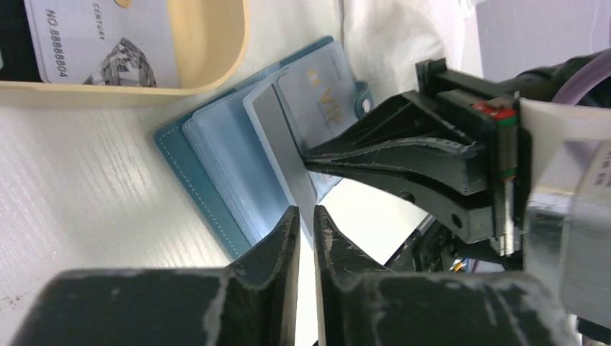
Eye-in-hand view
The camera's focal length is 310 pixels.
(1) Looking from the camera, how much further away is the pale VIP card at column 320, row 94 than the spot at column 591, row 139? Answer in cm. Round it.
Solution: 13 centimetres
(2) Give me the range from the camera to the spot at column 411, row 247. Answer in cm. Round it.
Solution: 35 centimetres
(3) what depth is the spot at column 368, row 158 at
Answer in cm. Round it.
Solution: 18 centimetres
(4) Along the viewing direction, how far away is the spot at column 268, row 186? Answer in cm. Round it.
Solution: 19 centimetres
